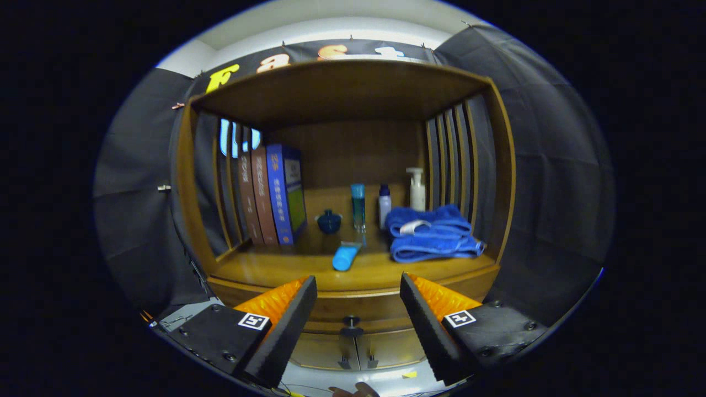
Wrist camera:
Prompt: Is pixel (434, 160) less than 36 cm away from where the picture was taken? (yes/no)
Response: no

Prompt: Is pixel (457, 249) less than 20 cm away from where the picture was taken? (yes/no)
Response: no

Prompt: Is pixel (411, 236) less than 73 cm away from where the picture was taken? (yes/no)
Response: yes

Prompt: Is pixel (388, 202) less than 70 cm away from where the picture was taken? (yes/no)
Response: yes

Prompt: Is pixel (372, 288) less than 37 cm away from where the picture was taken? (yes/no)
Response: yes

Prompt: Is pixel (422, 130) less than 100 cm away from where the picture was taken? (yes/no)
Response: yes

